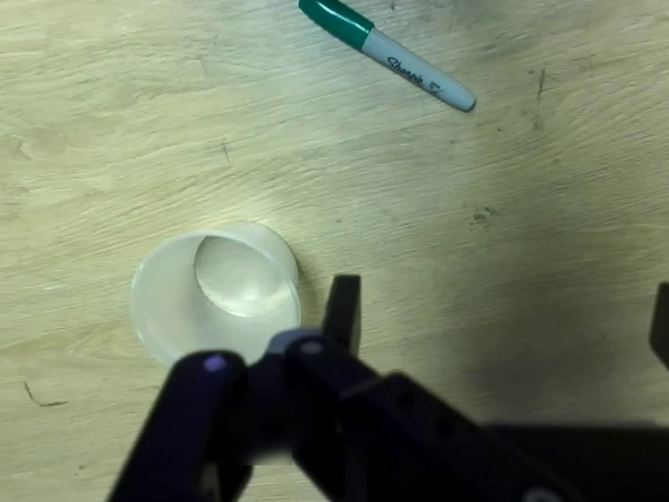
Prompt: Would you say point [39, 227] or the marker located at [387, 52] is farther from the camera?
Response: Point [39, 227]

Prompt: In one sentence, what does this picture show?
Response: It shows a cup and a Sharpie marker on a wood-grain surface, with a dark gripper in the foreground.

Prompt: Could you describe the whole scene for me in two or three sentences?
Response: A Sharpie marker with a green cap and a translucent whitish cup rest on a pale wood-grain surface with a few dark scuffs. The dark, blurry parts of a gripper reach in from the bottom and right of the view.

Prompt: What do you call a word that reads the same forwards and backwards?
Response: A palindrome

Prompt: please estimate depth for the worktop located at [61, 164]
Response: 17.6 inches

Prompt: is the camera less than 40 inches away from point [195, 80]
Response: Yes

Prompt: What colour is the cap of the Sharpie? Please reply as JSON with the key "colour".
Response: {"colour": "green"}

Prompt: What distance separates point [544, 409] from the camera?
Response: 18.4 inches

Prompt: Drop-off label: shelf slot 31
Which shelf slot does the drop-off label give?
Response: Shelf slot 31

